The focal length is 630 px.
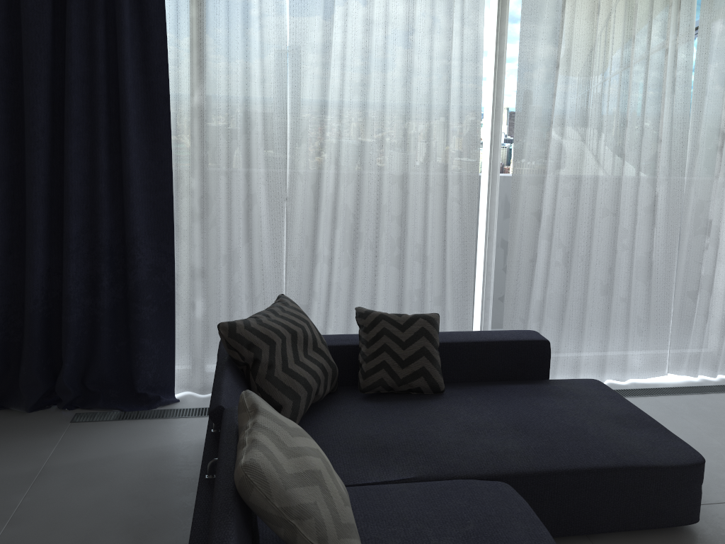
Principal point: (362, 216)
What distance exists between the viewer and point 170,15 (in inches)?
128

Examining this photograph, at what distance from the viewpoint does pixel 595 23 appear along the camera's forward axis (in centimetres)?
354

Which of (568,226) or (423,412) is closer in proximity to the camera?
(423,412)

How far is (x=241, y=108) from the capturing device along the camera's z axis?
11.1ft

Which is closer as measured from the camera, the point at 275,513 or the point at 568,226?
the point at 275,513

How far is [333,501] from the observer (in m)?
1.64

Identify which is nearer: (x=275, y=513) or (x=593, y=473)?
(x=275, y=513)

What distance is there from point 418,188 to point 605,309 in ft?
4.52

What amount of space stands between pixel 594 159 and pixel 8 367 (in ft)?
11.3

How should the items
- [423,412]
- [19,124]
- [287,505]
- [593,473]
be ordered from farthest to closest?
[19,124] → [423,412] → [593,473] → [287,505]

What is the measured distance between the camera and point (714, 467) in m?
2.91

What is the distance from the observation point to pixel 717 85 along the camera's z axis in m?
3.76

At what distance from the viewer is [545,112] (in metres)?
3.56

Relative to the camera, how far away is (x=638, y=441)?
2503mm

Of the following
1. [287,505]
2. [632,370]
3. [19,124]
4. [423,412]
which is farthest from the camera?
[632,370]

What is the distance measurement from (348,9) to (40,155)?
175 cm

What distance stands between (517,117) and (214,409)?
238 centimetres

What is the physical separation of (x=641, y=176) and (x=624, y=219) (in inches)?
10.8

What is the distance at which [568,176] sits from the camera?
369 centimetres

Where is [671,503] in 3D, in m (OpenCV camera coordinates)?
(1.17, 1.09, 2.37)

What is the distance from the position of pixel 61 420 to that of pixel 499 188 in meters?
2.74

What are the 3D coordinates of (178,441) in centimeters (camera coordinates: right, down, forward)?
(-88, 108, 300)

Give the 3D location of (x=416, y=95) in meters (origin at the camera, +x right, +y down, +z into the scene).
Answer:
(0.31, -0.68, 3.55)
